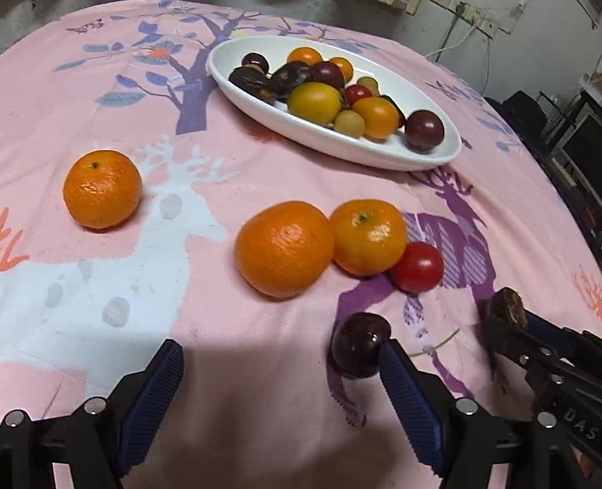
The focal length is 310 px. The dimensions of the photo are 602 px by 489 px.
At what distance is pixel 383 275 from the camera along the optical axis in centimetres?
17.0

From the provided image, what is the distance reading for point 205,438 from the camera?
0.098 m

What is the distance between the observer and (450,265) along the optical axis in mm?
196

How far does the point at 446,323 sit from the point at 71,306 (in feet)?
0.665

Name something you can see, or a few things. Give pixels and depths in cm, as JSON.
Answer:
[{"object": "red tomato", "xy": [417, 266], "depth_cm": 15.5}, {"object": "dark cherry", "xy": [360, 344], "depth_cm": 12.0}]

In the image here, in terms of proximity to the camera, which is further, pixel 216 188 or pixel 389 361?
pixel 216 188

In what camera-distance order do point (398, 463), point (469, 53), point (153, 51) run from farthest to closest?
1. point (469, 53)
2. point (153, 51)
3. point (398, 463)

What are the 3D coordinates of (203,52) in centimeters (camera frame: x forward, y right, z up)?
(30.6, -11.2, 23.5)

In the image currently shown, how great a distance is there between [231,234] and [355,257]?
64 mm

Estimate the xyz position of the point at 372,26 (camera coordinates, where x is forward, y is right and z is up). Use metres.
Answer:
(0.861, 0.263, 0.768)

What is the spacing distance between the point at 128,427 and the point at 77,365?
62 mm

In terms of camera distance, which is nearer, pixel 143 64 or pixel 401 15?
pixel 143 64

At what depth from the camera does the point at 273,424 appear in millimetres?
109

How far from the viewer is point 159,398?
82mm

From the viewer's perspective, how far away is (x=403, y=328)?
0.509 ft

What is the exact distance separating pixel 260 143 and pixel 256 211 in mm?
64

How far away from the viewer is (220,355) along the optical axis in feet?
0.397

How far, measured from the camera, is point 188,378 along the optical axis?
111mm
